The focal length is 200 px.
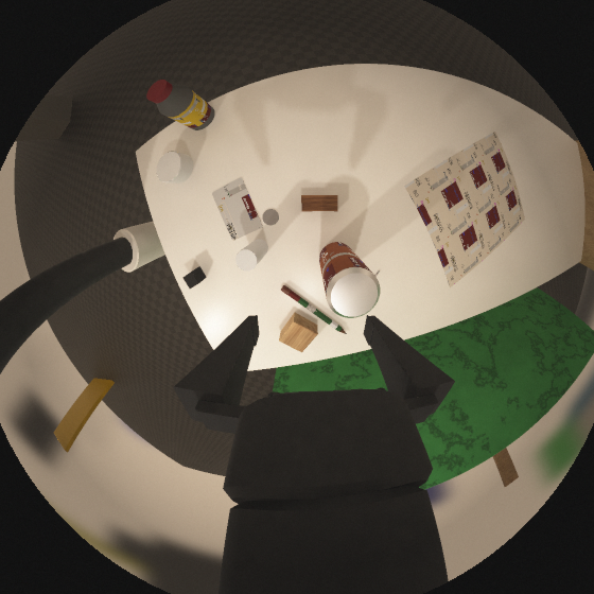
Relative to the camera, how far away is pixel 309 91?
0.18 metres

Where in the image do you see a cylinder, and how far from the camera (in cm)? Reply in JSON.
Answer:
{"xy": [251, 255], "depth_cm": 23.1}

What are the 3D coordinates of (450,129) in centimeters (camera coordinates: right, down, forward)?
(25.9, -28.2, 18.1)

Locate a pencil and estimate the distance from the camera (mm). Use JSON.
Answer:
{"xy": [312, 309], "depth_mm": 330}

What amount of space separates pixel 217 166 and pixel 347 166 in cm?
19.2

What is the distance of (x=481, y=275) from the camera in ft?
0.95

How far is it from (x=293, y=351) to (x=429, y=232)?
0.33 meters

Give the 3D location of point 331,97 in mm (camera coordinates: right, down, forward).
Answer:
(51, -294, 187)

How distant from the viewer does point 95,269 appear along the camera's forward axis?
199 mm

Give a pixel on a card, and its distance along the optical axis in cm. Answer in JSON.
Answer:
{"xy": [237, 209], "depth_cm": 27.3}

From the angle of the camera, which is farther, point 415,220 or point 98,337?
point 98,337

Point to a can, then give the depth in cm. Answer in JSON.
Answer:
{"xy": [347, 281], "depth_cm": 17.5}

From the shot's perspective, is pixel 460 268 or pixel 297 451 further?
pixel 460 268

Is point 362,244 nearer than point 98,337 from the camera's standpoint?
Yes

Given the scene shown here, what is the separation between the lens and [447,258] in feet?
0.93

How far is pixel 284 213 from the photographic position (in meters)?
0.28

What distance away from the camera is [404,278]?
307 millimetres

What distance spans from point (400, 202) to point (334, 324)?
0.23 meters

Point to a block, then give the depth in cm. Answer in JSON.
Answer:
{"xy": [319, 203], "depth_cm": 25.1}

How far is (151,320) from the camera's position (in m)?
1.17

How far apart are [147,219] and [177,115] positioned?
1015mm

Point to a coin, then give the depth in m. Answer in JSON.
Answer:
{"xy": [271, 216], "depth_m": 0.276}

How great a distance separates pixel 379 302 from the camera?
1.082ft
